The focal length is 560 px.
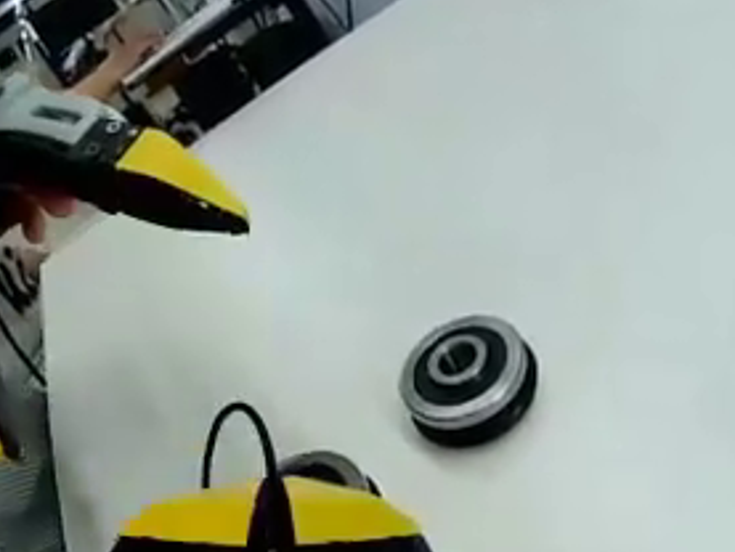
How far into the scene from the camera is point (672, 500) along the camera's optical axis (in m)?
0.124

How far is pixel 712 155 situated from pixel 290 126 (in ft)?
1.237

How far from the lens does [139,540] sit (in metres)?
0.076

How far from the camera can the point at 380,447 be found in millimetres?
186

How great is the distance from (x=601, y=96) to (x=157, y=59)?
0.605 meters

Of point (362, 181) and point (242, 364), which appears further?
point (362, 181)

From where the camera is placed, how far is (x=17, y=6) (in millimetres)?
4118

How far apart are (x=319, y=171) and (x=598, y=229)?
22.3 centimetres

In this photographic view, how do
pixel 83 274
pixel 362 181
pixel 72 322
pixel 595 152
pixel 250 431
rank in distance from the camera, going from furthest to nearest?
pixel 83 274, pixel 72 322, pixel 362 181, pixel 595 152, pixel 250 431

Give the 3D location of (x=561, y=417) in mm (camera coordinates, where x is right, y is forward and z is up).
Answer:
(60, 162, -44)

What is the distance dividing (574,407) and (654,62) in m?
0.226

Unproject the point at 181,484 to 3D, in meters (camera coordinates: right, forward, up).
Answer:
(-0.071, 0.209, -0.087)

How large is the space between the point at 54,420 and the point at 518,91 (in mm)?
349

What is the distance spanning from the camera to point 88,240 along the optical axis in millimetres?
529

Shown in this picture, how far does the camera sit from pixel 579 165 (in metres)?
0.250

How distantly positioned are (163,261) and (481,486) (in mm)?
307

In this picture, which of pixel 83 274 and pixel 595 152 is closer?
pixel 595 152

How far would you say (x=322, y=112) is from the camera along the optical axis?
0.484 metres

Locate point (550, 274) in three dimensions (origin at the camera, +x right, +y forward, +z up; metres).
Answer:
(0.071, 0.210, -0.001)

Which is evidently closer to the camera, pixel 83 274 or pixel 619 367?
pixel 619 367

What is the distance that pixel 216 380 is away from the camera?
10.04 inches

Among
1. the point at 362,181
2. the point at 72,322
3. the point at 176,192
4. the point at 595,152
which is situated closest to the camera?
the point at 176,192

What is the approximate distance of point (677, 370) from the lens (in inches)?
6.00
